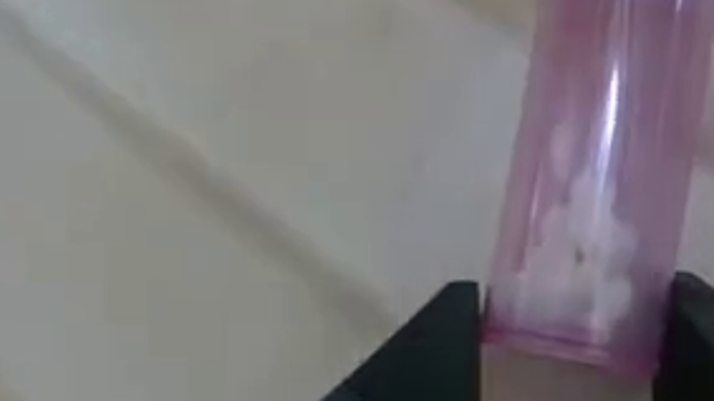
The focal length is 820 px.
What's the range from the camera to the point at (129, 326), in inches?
approx. 5 inches
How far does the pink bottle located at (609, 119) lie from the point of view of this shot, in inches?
approx. 4 inches
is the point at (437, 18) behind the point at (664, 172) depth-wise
yes
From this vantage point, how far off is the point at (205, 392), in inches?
approx. 5 inches
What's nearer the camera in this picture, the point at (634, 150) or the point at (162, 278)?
the point at (634, 150)
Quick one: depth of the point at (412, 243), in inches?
approx. 5 inches
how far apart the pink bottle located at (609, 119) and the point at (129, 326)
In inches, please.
approx. 3 inches
